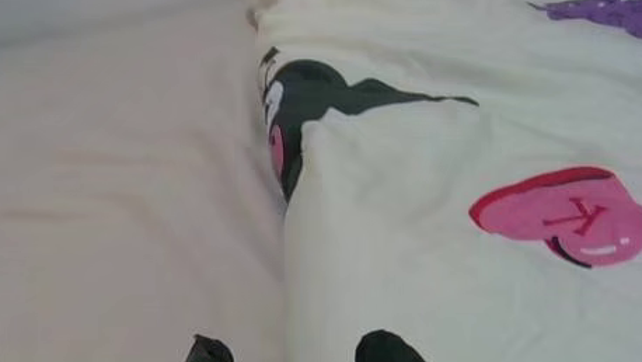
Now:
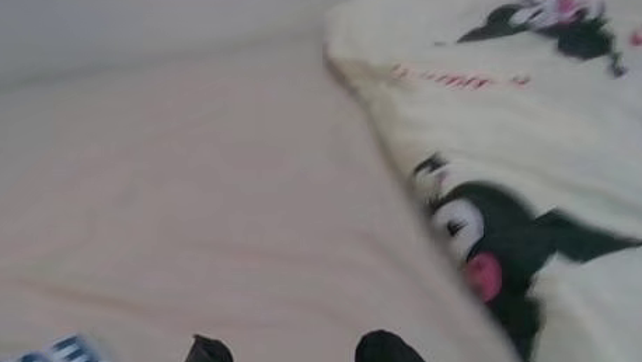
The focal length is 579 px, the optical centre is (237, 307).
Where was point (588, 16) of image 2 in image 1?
out of view
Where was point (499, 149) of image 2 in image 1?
[337, 34]
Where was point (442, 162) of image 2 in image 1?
[274, 53]
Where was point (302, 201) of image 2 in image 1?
[156, 114]
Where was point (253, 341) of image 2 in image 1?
[39, 227]
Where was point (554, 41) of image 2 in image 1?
out of view
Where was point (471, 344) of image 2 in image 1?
[246, 219]
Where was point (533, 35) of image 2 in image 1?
out of view
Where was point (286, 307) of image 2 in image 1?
[87, 199]
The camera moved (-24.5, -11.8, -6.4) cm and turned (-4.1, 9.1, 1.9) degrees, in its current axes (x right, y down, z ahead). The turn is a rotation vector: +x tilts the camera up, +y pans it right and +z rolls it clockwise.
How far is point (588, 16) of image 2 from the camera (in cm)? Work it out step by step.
Match in image 1: out of view, so can't triangulate
Depth by eye ≈ 69.5 cm
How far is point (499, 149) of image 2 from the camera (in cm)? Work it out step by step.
Match in image 1: (337, 34)
Lens distortion: small
With the camera's turn undone = (337, 34) rotated by (4.1, -9.1, -1.9) degrees = (236, -16)
Parallax in x = 236 - 499 = -263 px
Pixels from centre = 236 - 237 = -1 px
Depth = (focal length · move right - pixels from centre · move ahead) / parallax = (579 · (-24.5) - (-1) · (-6.4)) / (-263) = (-14185.5 - 6.4) / (-263) = -14191.9 / (-263) = 54.0 cm
